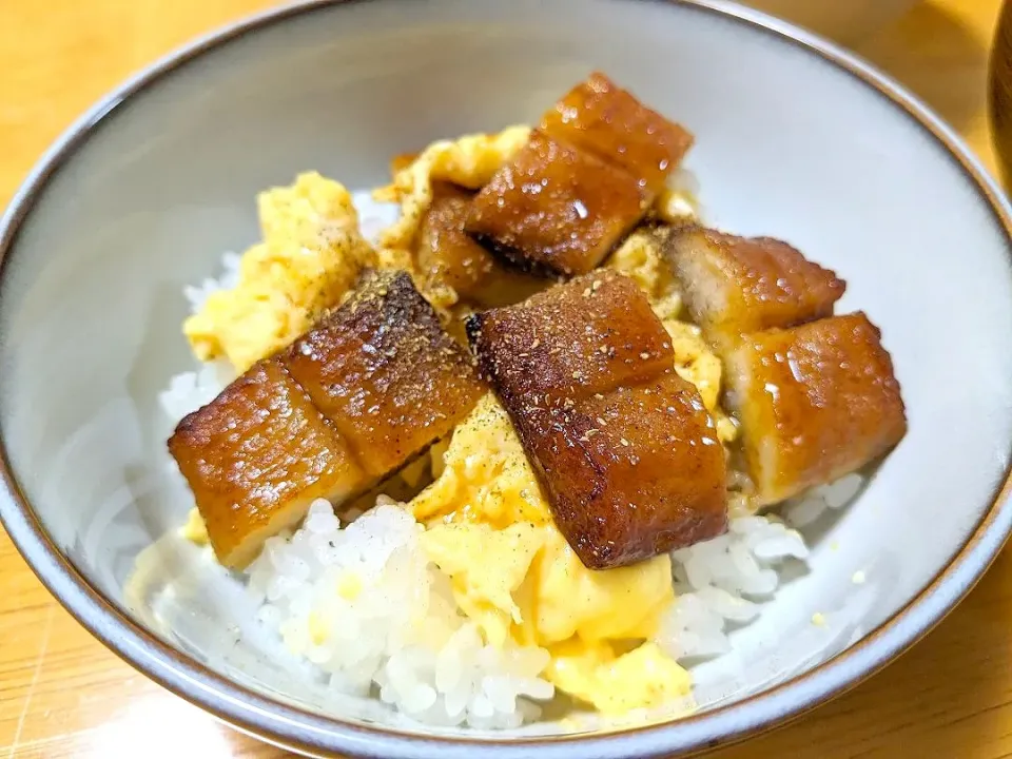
Operator: What's the depth of the glazed brown fillet located at (324, 414) in this frame in cm?
Robot: Somewhere near 16.8 centimeters.
Operator: what is distance of the yellow egg piece located at (285, 273) to the camera
Report lengths in cm.
Robot: Looks like 18.7 centimeters.
